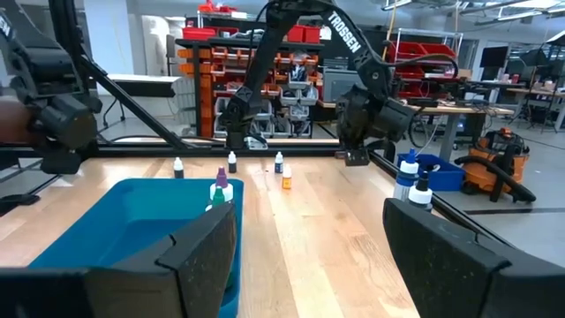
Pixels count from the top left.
[INFO] the blue tray near (147, 207) left or right of hand: left
[INFO] jaw tips to the blue tray near (147, 207) forward along the gripper's pointing direction: 29.0 centimeters
